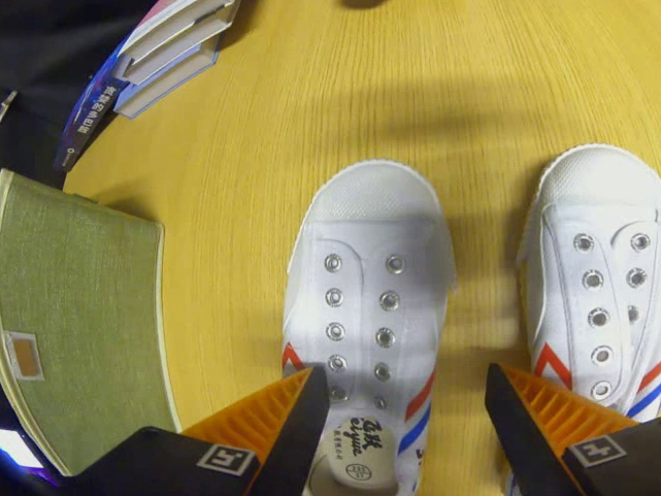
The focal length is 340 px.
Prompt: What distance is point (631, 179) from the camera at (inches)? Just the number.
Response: 4.2

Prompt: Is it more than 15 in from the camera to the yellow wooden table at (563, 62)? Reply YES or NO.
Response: NO

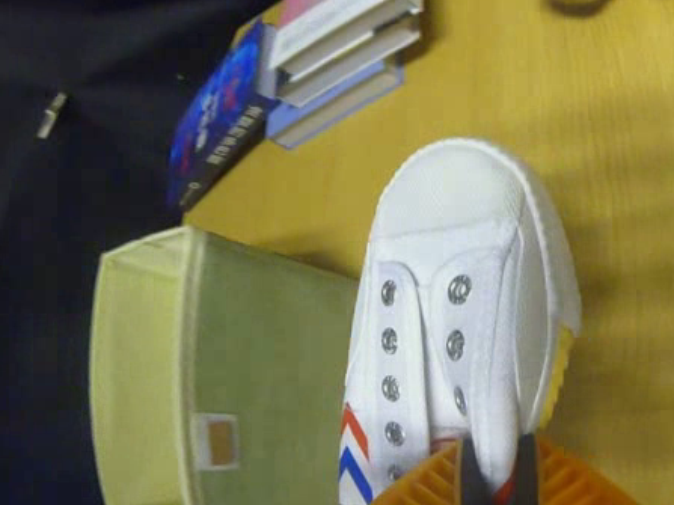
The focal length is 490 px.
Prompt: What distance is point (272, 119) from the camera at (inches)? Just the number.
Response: 20.9

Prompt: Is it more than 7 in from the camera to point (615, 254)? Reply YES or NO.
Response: YES

